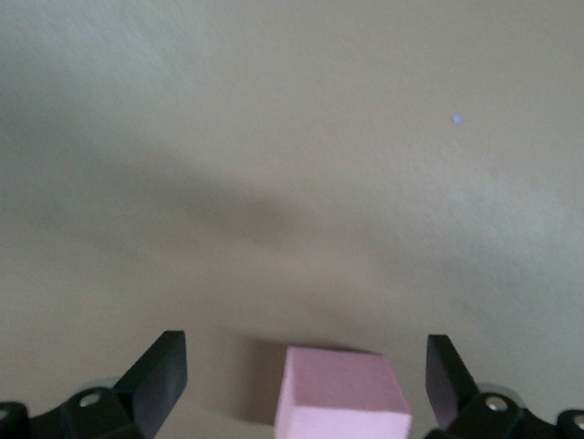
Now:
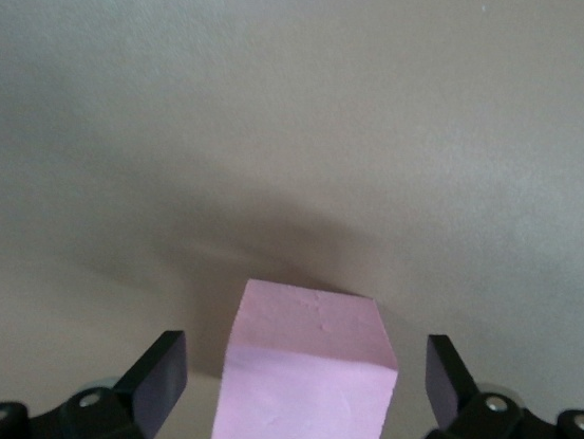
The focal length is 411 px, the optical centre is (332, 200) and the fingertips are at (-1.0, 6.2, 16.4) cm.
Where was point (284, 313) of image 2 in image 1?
[321, 375]
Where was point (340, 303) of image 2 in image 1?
[360, 362]
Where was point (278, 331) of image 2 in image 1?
[319, 391]
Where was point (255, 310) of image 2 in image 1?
[300, 375]
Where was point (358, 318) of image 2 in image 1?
[375, 374]
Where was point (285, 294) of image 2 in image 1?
[319, 358]
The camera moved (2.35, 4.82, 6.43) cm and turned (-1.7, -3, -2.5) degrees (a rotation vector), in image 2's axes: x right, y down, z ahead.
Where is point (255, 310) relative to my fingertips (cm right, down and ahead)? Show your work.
Same point in image 1: (300, 375)
Lens distortion: small
Corrected for the turn = (300, 375) rotated by (1.7, 3, 2.5) degrees = (315, 359)
Shift in x = 315 - 255 = 60 px
Pixels from centre = 315 - 332 = -17 px
Depth = (focal length * move right - pixels from centre * move ahead) / shift = (411 * 2.35 - (-17) * 6.43) / 60 = (965.85 - (-109.31)) / 60 = 1075.16 / 60 = 17.9 cm
Right of the camera = (x - centre x) * depth / focal length = (255 - 332) * 17.9 / 411 = -3.4 cm
Down from the camera = (y - centre y) * depth / focal length = (310 - 200) * 17.9 / 411 = 4.8 cm
Offset = (right, down, depth) - fingertips = (-3.4, 4.8, 17.9) - (-1.0, 6.2, 16.4) = (-2.4, -1.4, 1.5) cm
Between the fingers? no
